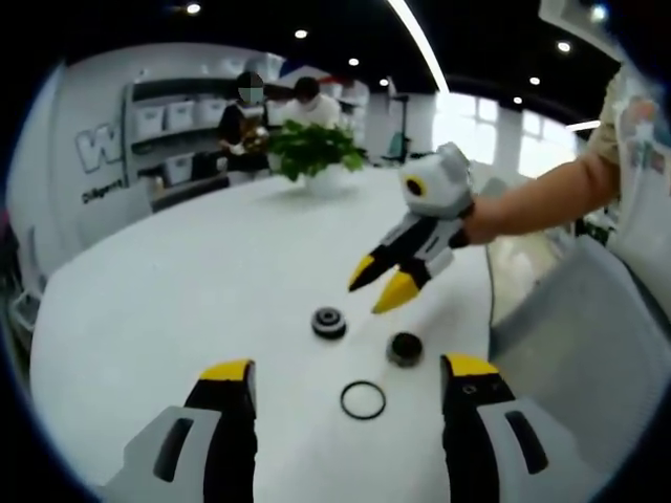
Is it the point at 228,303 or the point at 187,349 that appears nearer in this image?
the point at 187,349

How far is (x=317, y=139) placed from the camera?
0.68 metres

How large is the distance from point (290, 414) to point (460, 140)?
206.75 inches

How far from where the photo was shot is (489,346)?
0.767 ft

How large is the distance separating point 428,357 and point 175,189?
2.16 meters

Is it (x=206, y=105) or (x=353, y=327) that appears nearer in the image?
(x=353, y=327)

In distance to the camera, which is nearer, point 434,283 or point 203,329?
point 203,329

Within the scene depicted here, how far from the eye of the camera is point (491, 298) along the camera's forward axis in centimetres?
31.5

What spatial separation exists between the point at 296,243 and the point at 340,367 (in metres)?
0.31

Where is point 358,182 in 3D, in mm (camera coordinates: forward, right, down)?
(1056, 71, -368)

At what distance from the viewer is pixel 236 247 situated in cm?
45.2

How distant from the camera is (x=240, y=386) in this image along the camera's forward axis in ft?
0.26

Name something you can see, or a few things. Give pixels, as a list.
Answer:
- ring [364, 398]

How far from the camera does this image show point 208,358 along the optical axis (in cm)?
21.0

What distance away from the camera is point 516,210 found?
0.712 ft

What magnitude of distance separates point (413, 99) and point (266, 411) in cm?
559.5

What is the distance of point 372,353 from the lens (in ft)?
0.78

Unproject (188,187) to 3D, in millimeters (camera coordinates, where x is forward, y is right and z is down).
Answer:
(1596, -1411, -641)
